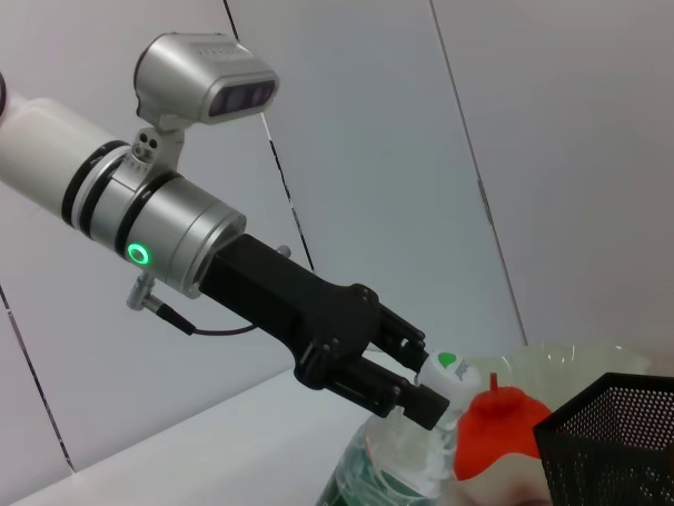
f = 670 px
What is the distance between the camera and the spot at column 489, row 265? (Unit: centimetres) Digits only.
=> 68.9
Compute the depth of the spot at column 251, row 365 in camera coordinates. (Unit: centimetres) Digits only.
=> 97.6
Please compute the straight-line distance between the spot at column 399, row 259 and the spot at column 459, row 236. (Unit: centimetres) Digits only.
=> 12.4
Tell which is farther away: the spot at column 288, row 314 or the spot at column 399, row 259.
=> spot at column 399, row 259
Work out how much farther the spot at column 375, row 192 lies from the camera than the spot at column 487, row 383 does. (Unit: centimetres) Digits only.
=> 20.9
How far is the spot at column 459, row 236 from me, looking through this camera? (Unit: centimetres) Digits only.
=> 71.3
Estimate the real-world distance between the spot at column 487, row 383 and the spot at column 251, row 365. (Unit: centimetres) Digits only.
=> 45.1
